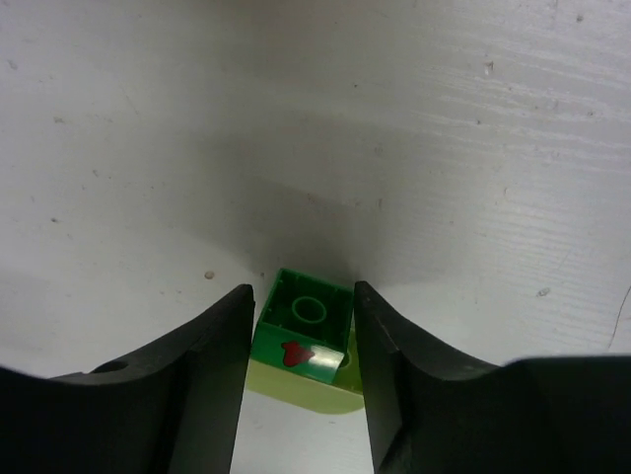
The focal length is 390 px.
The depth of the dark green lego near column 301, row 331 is 141 millimetres.
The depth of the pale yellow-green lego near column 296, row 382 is 141 millimetres.
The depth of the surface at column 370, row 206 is 134 millimetres.
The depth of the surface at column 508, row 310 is 148 millimetres.
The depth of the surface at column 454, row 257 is 139 millimetres.
